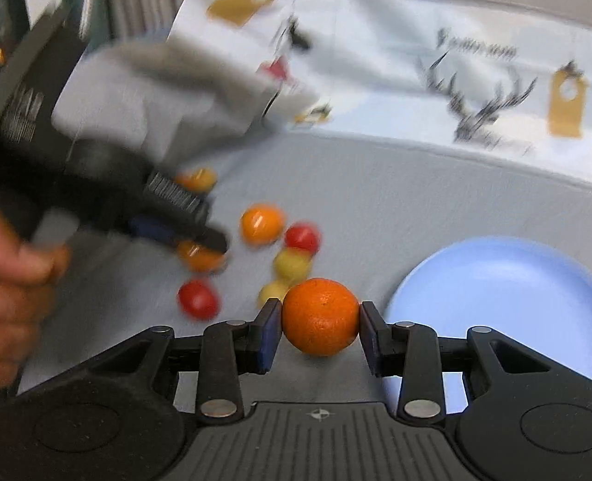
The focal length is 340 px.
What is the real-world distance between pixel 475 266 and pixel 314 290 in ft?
0.589

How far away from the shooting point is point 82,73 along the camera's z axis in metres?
0.269

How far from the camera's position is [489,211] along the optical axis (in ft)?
1.019

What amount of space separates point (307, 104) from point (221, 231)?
1.138 ft

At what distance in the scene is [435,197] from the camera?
0.335 m

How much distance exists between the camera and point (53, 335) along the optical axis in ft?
0.832

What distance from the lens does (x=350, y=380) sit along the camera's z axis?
211 millimetres

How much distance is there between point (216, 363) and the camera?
0.075 meters

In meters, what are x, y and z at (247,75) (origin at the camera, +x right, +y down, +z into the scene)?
(-0.054, -0.172, 0.327)

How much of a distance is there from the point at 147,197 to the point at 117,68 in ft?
0.751

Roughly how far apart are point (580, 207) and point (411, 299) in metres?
0.258

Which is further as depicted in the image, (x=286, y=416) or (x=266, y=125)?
(x=266, y=125)

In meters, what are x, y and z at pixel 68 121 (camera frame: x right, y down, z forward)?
(-0.205, -0.102, 0.243)

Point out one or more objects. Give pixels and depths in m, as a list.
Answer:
- blue plate (533, 301): 0.225 m
- orange (321, 316): 0.131 m

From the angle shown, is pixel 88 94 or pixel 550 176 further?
pixel 550 176

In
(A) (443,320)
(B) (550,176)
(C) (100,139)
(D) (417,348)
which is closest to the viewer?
(D) (417,348)

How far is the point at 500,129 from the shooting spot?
1.381 feet

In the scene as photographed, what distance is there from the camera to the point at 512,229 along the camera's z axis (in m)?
0.288
